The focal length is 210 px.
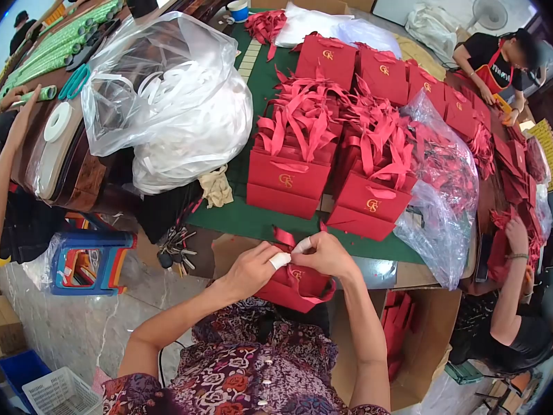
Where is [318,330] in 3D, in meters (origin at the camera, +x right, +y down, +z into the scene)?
(0.106, 0.312, 0.472)

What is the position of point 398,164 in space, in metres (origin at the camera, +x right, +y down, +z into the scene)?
(0.222, -0.077, 0.335)

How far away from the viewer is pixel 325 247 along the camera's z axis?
13.81 inches

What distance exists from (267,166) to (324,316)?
16.55 inches

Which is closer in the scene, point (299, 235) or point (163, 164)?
point (163, 164)

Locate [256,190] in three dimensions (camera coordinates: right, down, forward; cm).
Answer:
(-3.9, -3.2, 41.0)

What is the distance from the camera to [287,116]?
1.181 ft

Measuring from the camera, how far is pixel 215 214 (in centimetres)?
44.9

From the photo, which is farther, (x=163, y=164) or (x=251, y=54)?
(x=251, y=54)

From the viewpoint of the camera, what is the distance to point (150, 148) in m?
0.307

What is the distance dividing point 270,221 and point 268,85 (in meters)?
0.367

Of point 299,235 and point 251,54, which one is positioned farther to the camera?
point 251,54

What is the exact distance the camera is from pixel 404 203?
0.369m

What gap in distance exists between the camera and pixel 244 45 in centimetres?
52.5

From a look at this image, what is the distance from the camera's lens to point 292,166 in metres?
0.357

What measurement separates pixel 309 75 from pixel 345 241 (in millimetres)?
402

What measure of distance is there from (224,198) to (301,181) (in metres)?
0.168

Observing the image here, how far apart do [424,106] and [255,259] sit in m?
0.525

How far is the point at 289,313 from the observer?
1.681 ft

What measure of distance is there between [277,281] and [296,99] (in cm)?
35.8

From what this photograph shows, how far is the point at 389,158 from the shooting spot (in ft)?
1.197
